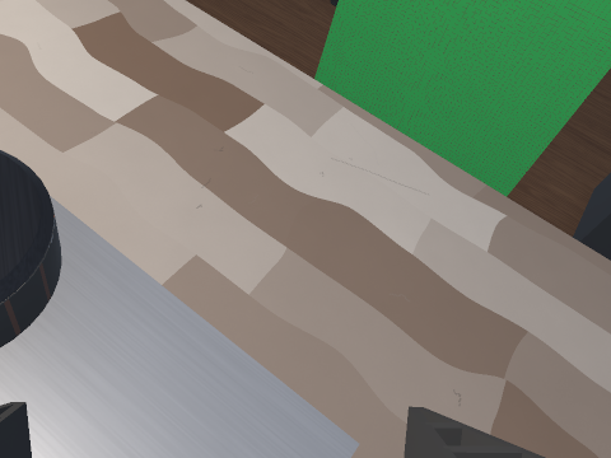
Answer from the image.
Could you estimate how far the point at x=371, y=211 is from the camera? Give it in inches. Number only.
11.1

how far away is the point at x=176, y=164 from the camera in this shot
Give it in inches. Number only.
10.6

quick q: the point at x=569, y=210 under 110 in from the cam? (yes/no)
Yes.

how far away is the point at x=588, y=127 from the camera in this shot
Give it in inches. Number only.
67.8

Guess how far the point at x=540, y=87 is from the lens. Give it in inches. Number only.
47.1

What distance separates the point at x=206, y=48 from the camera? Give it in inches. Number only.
13.1

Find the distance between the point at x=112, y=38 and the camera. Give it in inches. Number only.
12.5

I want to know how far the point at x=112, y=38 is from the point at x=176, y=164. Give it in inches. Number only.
4.1

